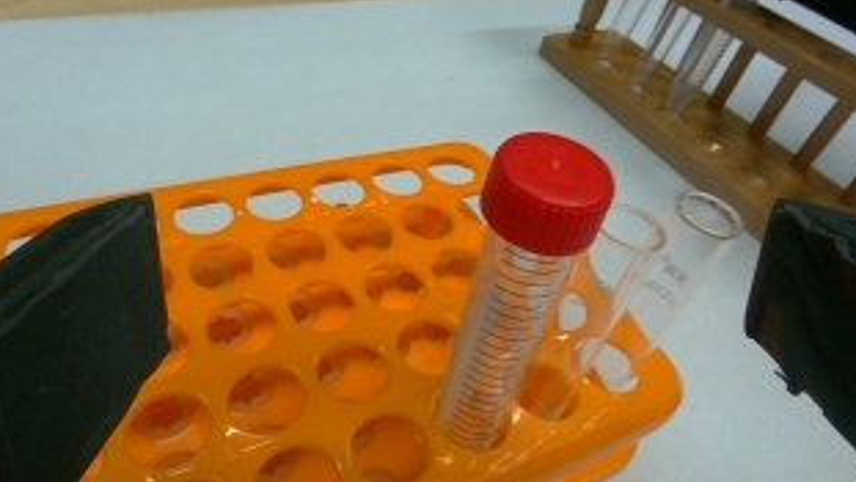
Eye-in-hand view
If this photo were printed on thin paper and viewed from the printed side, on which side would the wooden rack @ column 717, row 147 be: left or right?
right

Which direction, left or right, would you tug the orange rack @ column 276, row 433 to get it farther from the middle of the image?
left

